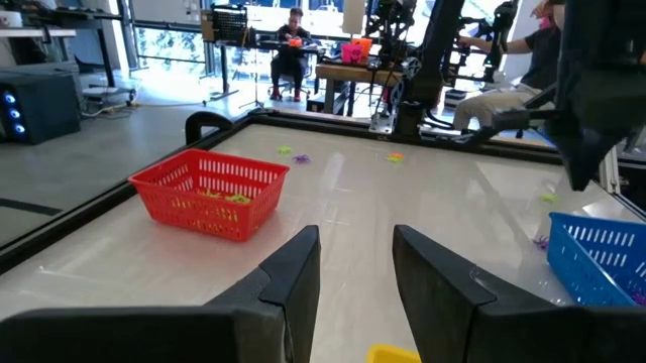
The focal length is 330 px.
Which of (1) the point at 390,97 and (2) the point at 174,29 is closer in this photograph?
(1) the point at 390,97

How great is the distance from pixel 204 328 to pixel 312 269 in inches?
1.96

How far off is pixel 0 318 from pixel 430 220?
1.428 feet

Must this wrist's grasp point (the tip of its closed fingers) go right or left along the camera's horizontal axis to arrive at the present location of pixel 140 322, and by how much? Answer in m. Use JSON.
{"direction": "left", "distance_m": 0.030}

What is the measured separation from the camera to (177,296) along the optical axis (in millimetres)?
283

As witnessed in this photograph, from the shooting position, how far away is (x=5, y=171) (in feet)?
5.703

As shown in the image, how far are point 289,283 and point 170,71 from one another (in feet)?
13.530

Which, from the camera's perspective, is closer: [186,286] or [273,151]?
[186,286]

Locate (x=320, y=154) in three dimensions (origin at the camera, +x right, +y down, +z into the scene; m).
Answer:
(-0.011, -0.056, 0.618)

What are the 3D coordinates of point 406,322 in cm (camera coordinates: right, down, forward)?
(6.9, 11.9, 28.0)

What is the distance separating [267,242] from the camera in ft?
1.191

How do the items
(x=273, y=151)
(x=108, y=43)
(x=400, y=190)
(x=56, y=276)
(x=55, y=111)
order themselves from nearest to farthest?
1. (x=56, y=276)
2. (x=400, y=190)
3. (x=273, y=151)
4. (x=55, y=111)
5. (x=108, y=43)

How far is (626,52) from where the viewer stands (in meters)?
0.281

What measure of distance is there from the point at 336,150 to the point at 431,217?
0.259m

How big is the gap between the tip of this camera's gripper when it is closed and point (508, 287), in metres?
0.052

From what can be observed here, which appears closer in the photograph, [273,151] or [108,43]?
[273,151]

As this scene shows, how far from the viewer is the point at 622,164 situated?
667 millimetres

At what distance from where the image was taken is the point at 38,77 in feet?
6.852

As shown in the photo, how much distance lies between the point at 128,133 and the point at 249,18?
1.588m

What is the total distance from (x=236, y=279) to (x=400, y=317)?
0.153 metres

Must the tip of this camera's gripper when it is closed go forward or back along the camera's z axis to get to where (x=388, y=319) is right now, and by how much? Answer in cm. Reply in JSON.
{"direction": "forward", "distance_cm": 17.2}

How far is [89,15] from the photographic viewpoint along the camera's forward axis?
2.458 m

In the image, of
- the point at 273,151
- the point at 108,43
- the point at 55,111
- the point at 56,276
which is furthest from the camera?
the point at 108,43

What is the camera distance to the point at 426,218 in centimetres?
44.1

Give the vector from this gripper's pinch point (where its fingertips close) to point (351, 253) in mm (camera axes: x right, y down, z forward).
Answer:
(18, 57, 250)

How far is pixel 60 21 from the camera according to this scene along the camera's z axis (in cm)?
229.7

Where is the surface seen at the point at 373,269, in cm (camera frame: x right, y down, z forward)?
(4.9, 8.8, 33.8)
